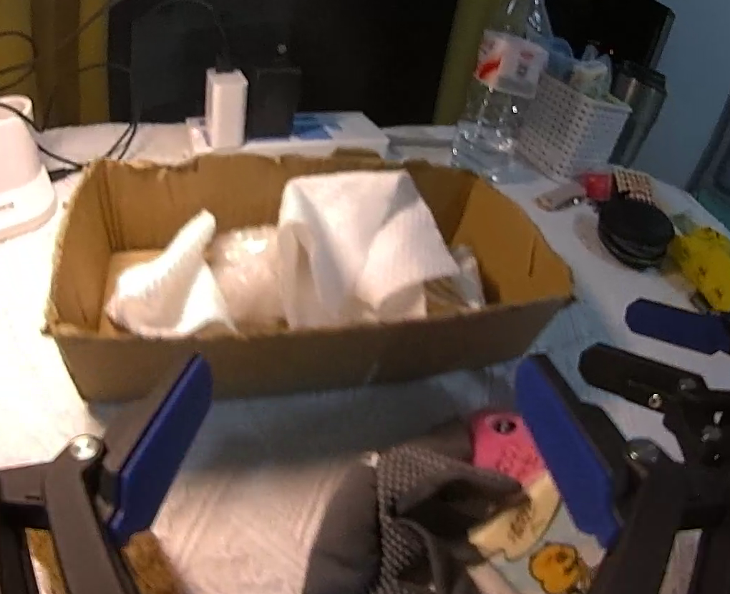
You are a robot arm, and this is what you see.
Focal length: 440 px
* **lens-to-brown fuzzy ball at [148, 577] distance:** 4.5 inches
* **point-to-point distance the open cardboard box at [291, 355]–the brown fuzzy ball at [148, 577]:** 4.2 inches
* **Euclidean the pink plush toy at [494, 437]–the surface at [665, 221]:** 12.9 inches
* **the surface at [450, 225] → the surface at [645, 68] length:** 17.5 inches
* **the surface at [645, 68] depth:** 18.3 inches
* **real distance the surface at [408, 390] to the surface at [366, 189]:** 4.5 inches
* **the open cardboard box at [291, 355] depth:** 7.0 inches
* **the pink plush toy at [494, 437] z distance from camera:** 7.8 inches
